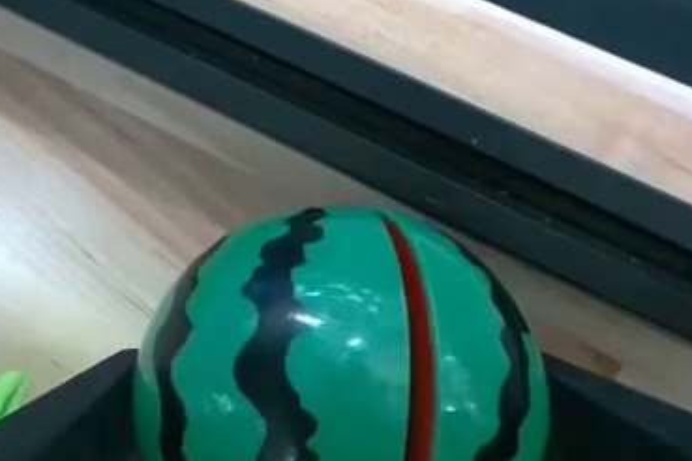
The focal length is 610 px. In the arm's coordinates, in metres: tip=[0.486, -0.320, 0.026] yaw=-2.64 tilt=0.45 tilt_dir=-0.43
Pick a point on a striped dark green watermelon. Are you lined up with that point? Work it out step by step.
Striped dark green watermelon: pixel (329, 349)
Going straight down, the gripper lands at: (347, 376)
Gap right in the picture ≈ 0.004 m
Gap up in the picture ≈ 0.009 m
Picture right, in the arm's axes = (cos(yaw), sin(yaw)) = (cos(-2.64), sin(-2.64)) = (-0.877, -0.481)
Picture up, in the arm's axes = (-sin(yaw), cos(yaw)) = (0.481, -0.877)
Move = gap right * picture right + gap up * picture up = 0.004 * (-0.877, -0.481) + 0.009 * (0.481, -0.877) = (0.001, -0.010) m
New position = tip + move = (0.486, -0.320) + (0.001, -0.010) = (0.487, -0.330) m
Length of the move = sqrt(0.001^2 + (-0.010)^2) = 0.010 m
Lined up (within 0.02 m)? 0.010 < 0.02, so yes
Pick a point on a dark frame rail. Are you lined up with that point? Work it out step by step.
Dark frame rail: pixel (443, 143)
Going straight down, the gripper lands at: (347, 376)
Gap right in the picture ≈ 0.016 m
Gap up in the picture ≈ 0.041 m
Picture right, in the arm's axes = (cos(yaw), sin(yaw)) = (cos(-2.64), sin(-2.64)) = (-0.877, -0.481)
Picture up, in the arm's axes = (-sin(yaw), cos(yaw)) = (0.481, -0.877)
Move = gap right * picture right + gap up * picture up = 0.016 * (-0.877, -0.481) + 0.041 * (0.481, -0.877) = (0.006, -0.044) m
New position = tip + move = (0.486, -0.320) + (0.006, -0.044) = (0.492, -0.364) m
Length of the move = sqrt(0.006^2 + (-0.044)^2) = 0.044 m
Lined up (within 0.02 m)? 0.044 >= 0.02, so no
